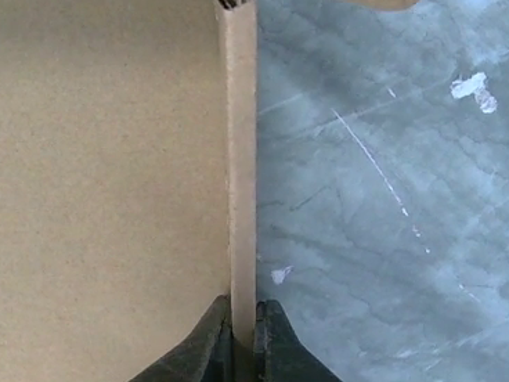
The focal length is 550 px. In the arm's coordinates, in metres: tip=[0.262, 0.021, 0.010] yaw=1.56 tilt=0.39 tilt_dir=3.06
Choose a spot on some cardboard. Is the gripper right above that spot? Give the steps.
Cardboard: at (38, 76)
Going straight down, the gripper lands at: (260, 296)
Gap right in the picture ≈ -0.049 m
Gap up in the picture ≈ 0.060 m
Picture right, in the arm's axes = (cos(yaw), sin(yaw)) = (cos(1.56), sin(1.56)) = (0.011, 1.000)
Picture up, in the arm's axes = (-sin(yaw), cos(yaw)) = (-1.000, 0.011)
Move = gap right × picture right + gap up × picture up = -0.049 × (0.011, 1.000) + 0.060 × (-1.000, 0.011) = (-0.061, -0.048) m
New position = tip + move = (0.262, 0.021) + (-0.061, -0.048) = (0.201, -0.027) m
Distance to move = √((-0.061)² + (-0.048)²) = 0.078 m
Lined up (within 0.02 m)? 0.078 ≥ 0.02, so no
